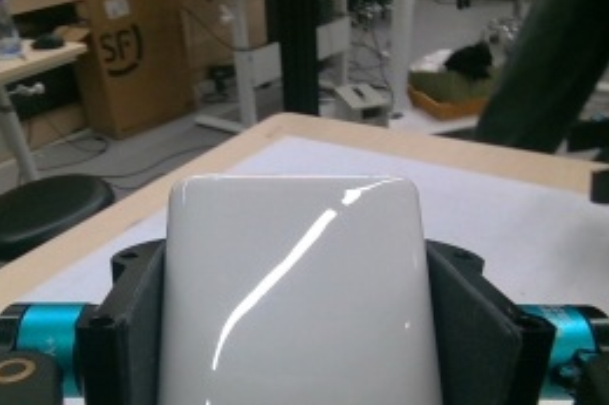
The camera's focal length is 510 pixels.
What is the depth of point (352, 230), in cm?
8.3
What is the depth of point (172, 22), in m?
2.58
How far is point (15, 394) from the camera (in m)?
0.07
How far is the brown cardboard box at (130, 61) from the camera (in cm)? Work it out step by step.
Real span ≈ 56.3 cm
Endpoints: (79, 69), (185, 54)
Apparent span = √((185 - 79)² + (69 - 54)²) = 107 px
Distance from the camera = focal length × real span / apparent span = 510 × 56.3 / 107 = 268.3 cm
